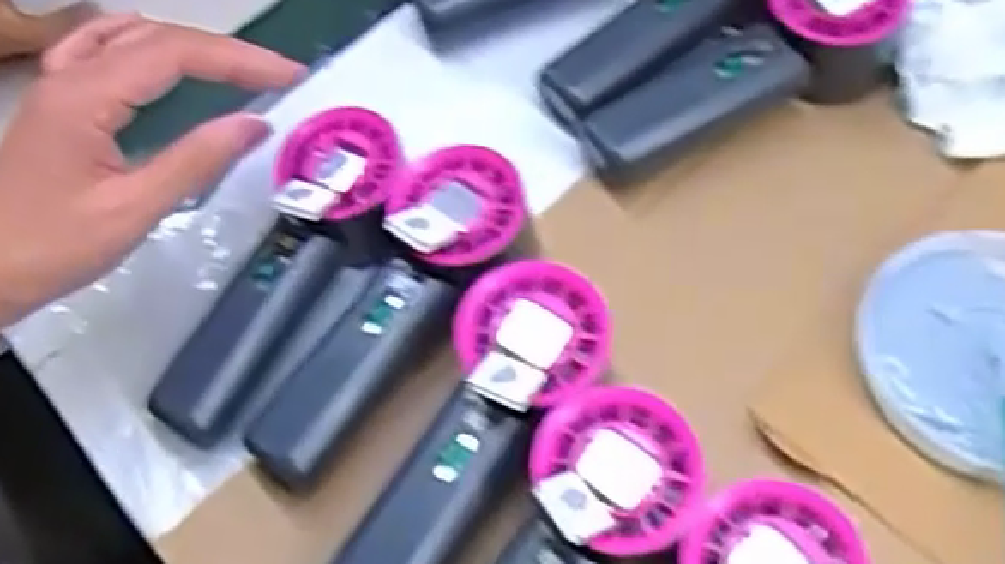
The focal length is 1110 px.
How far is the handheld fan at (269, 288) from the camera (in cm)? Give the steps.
Endpoints: (375, 112), (198, 446)
Physical size ≈ 16.0 cm
Apparent size = sqrt((375 - 198)^2 + (446 - 112)^2) = 378 px
Distance = focal length * physical size / apparent size = 1110 * 16.0 / 378 = 47.0 cm
